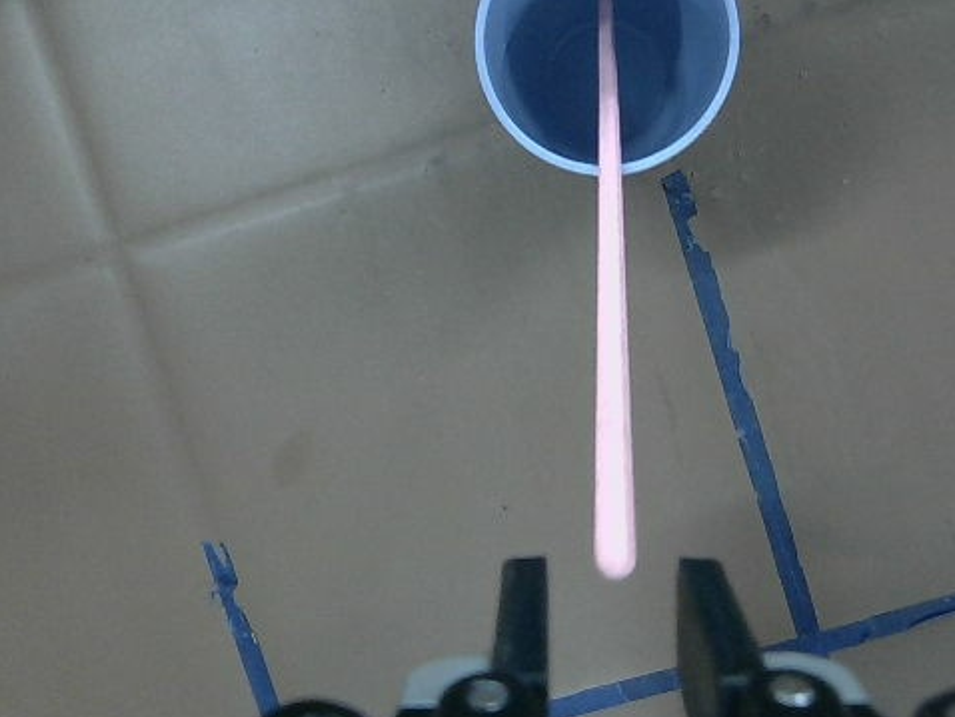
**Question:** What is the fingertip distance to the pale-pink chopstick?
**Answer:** approximately 2.8 cm

